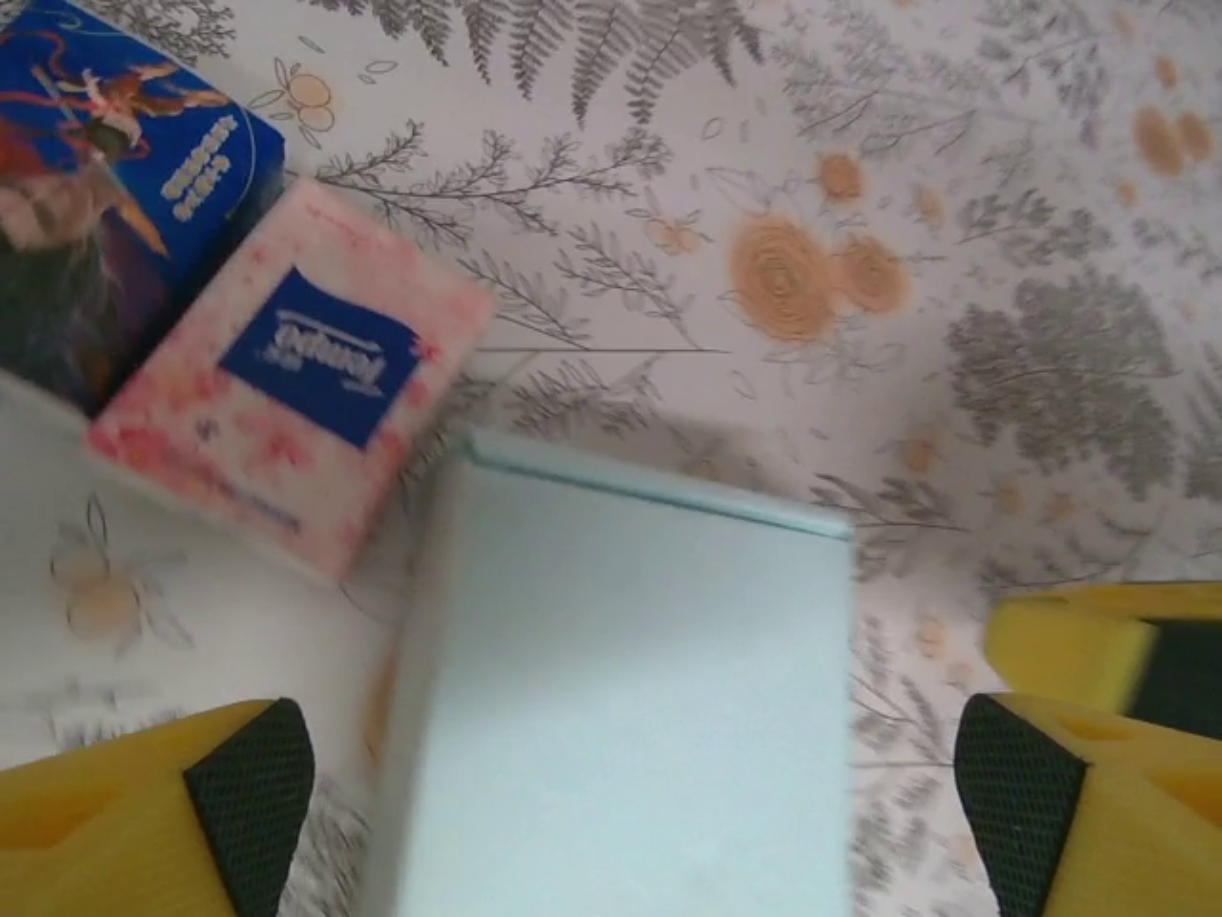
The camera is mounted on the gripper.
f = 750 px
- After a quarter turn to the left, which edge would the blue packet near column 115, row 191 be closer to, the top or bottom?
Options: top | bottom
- bottom
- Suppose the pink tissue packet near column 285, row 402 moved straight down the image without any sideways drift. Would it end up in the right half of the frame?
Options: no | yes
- no
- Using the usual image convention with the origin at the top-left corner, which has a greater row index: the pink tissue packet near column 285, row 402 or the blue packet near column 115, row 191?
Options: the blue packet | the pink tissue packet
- the pink tissue packet
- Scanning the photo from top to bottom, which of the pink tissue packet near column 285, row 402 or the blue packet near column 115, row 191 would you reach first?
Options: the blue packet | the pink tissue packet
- the blue packet
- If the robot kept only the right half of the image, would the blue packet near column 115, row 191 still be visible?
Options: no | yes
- no
